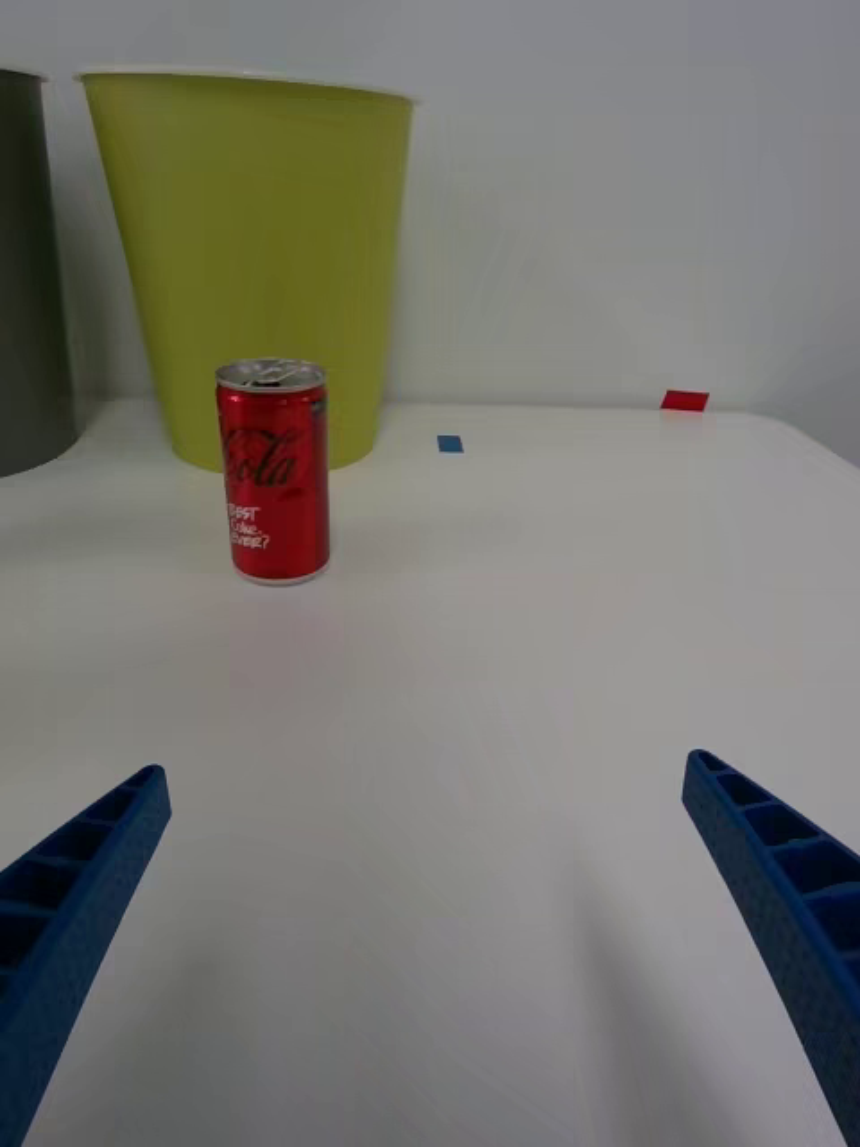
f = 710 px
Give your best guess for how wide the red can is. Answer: approximately 2.0 inches
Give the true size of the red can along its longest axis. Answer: approximately 4.3 inches
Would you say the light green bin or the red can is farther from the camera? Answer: the light green bin
